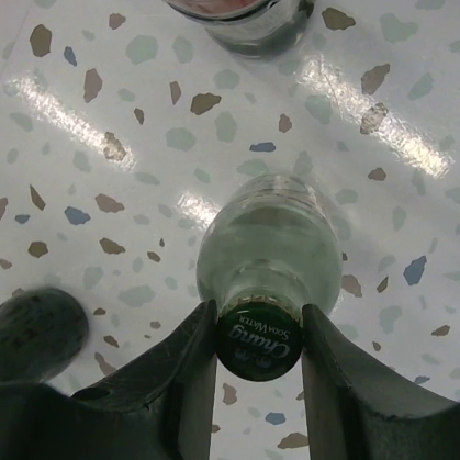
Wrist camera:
distance from the green cap at (258, 334) to the cola bottle at (250, 23):
0.117 m
the green cap at (258, 334) distance from lens:
0.129 m
the green cap at (258, 334) width, estimated:
0.026 m
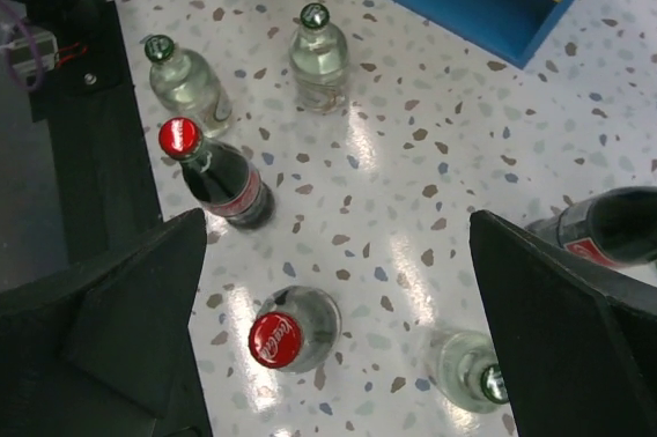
distance from the green cap at (159, 46) to the cola bottle at (630, 226):
0.406 m
the green cap at (159, 46) distance from lens:
0.404 m
the red cap at (277, 338) width, estimated:
0.026 m
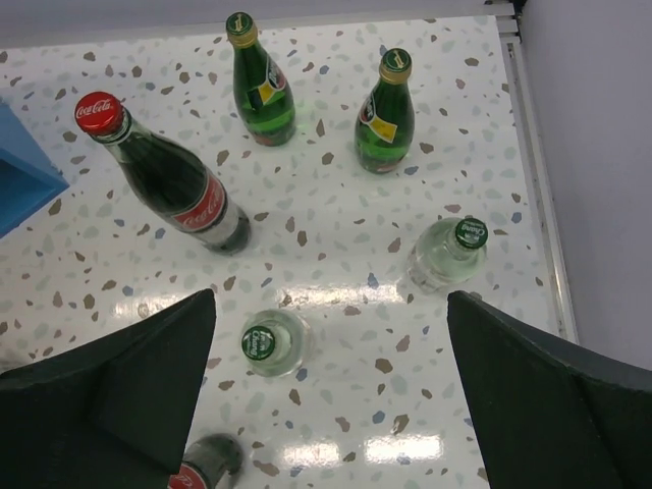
distance from the green cap at (472, 233) to the bottle at (166, 175):
0.246 m
the green cap at (472, 233) distance from lens:
0.330 m
